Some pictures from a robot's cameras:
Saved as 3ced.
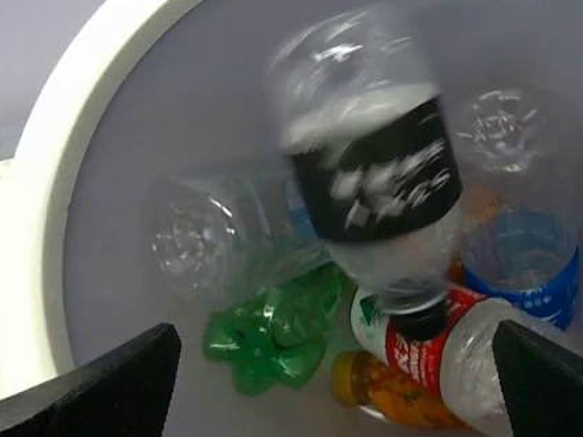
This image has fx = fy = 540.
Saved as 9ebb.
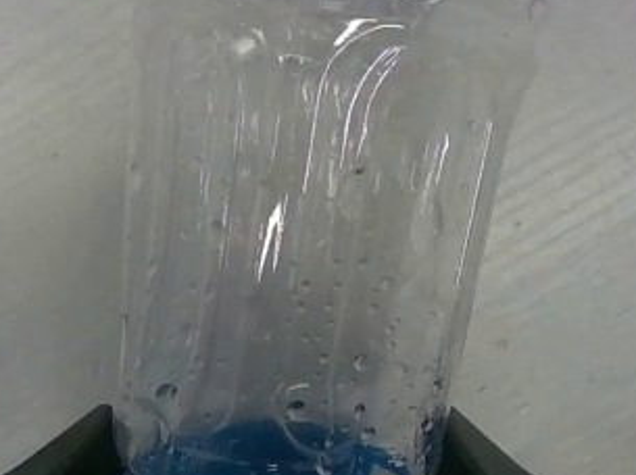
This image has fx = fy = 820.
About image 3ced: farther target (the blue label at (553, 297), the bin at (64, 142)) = the blue label
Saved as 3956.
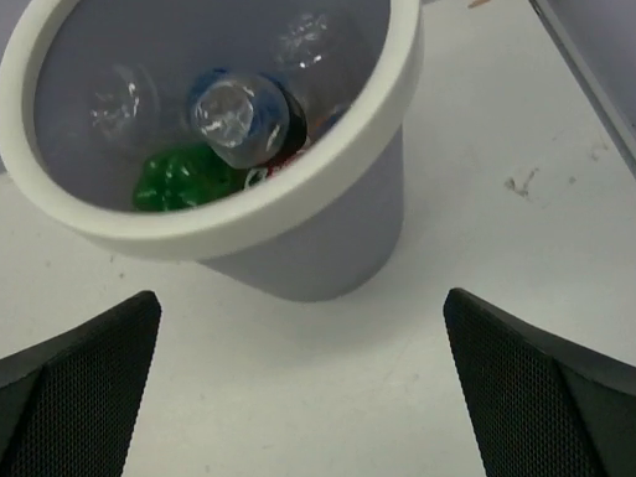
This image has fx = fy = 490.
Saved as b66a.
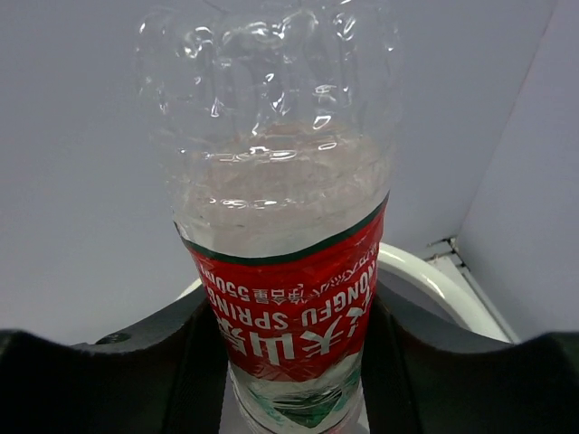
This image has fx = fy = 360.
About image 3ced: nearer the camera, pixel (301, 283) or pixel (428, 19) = pixel (428, 19)
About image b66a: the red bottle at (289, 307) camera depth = 85 mm
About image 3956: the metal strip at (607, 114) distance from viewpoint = 499 mm
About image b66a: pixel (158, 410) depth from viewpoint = 66 mm
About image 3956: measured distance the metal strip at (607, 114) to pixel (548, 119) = 62 mm
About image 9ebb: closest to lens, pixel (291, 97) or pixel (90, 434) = pixel (90, 434)
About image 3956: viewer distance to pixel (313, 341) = 478 mm
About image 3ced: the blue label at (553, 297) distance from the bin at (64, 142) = 239 mm
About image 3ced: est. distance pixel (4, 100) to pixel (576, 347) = 537 mm
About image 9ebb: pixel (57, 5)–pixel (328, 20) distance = 54 mm
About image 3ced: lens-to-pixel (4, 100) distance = 544 mm
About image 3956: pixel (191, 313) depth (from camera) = 517 mm
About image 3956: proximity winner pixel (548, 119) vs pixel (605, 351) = pixel (605, 351)
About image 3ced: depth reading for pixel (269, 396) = 289 mm
